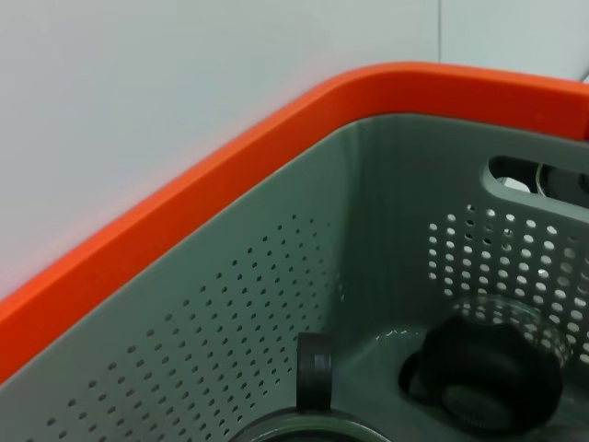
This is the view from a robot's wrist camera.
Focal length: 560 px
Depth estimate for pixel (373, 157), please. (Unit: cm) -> 29.8
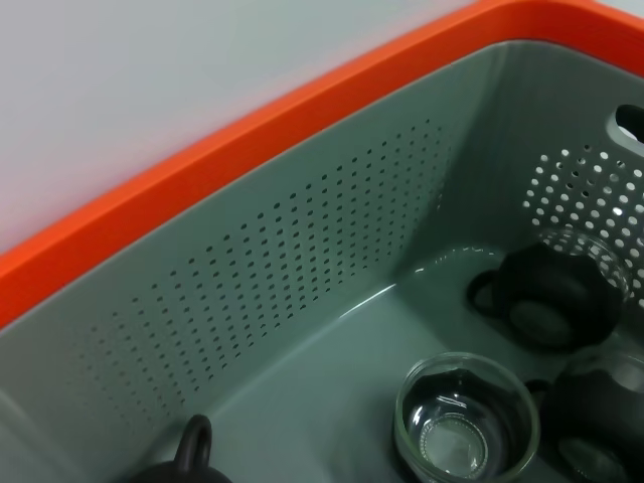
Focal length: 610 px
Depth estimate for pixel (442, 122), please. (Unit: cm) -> 34.4
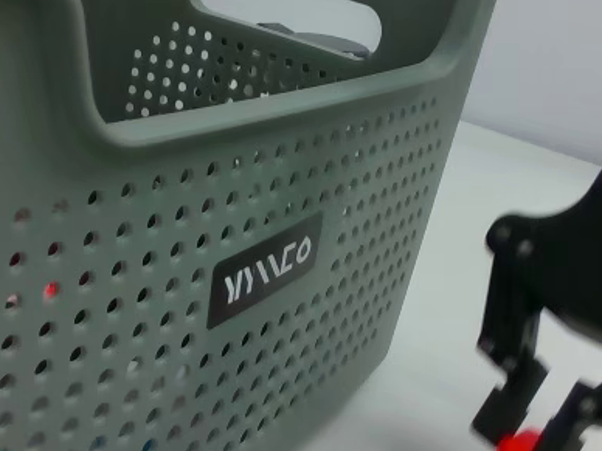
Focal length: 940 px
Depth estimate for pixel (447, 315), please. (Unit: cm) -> 52.0
